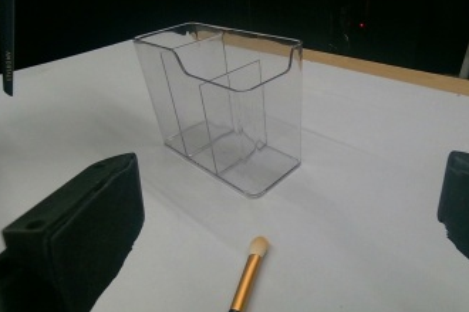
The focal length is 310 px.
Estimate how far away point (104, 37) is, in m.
0.782
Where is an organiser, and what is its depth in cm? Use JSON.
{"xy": [225, 107], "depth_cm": 19.4}
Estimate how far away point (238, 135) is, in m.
0.199
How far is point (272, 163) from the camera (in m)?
0.230
